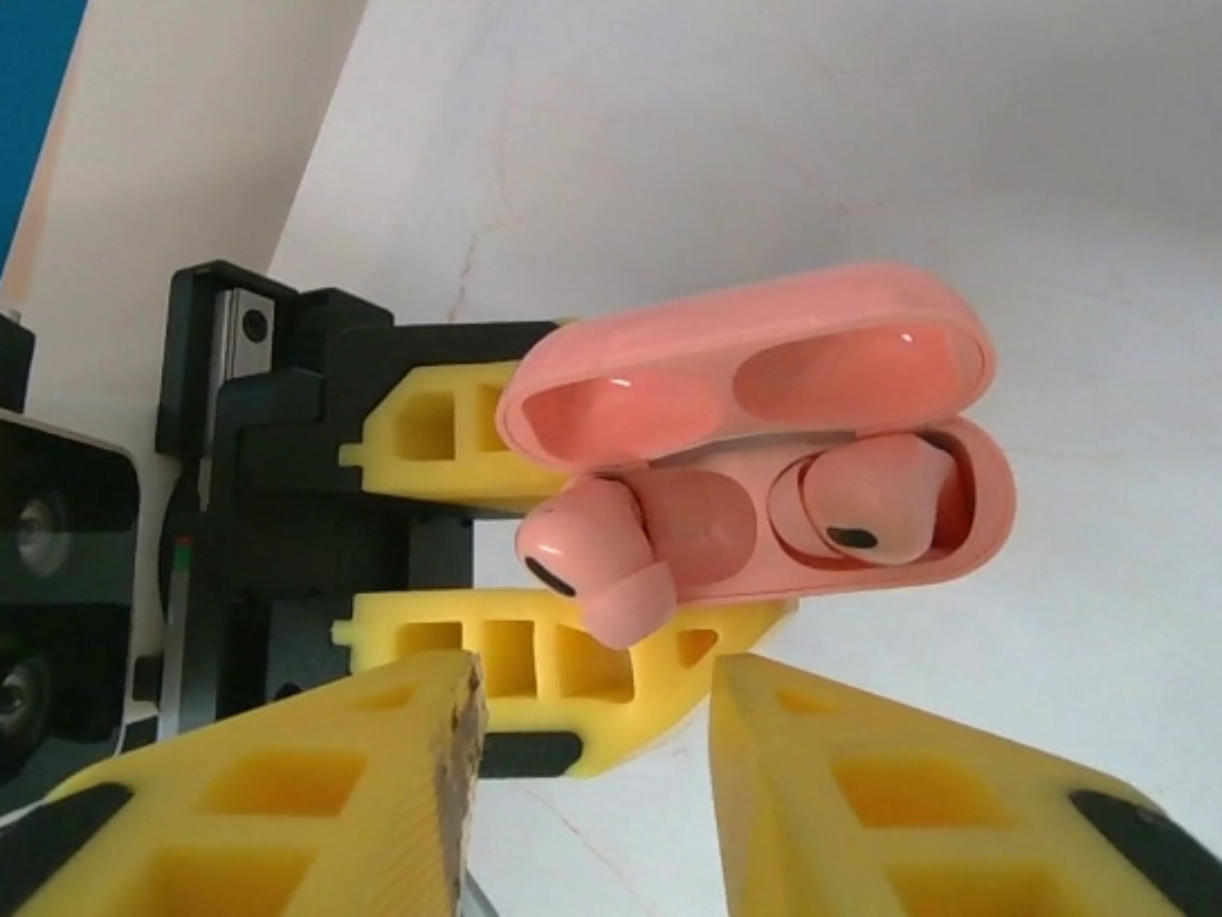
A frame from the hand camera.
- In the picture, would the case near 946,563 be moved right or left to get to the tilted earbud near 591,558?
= left
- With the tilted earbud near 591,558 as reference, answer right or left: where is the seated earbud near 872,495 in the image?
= right
